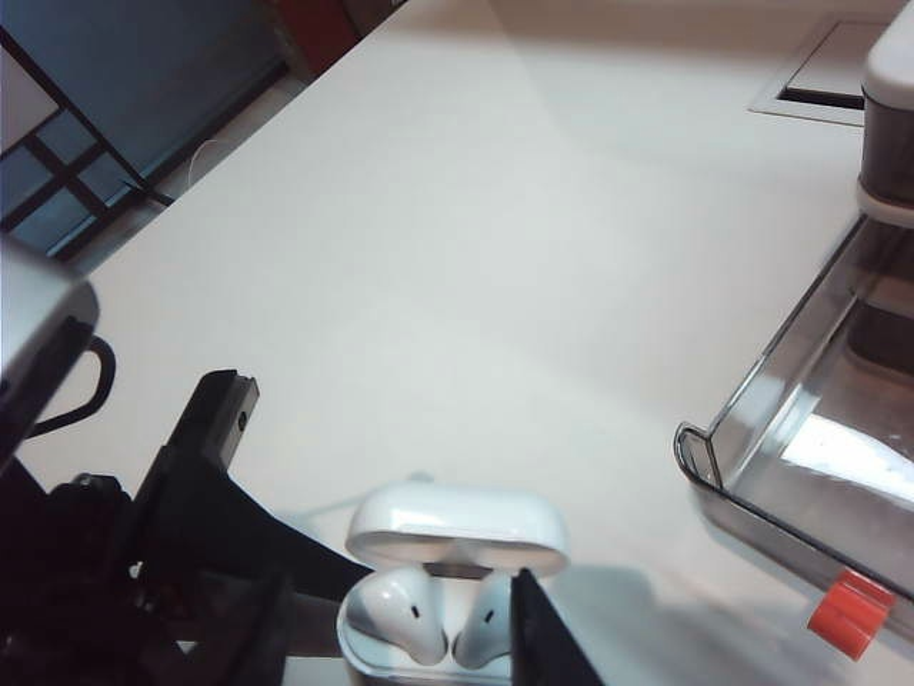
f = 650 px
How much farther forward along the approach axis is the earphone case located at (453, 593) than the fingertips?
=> 0.8 inches.
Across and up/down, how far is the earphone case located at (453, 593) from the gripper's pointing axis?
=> Right: 0.2 inches; down: 1.1 inches.
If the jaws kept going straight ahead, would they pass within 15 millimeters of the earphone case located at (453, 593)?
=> No.
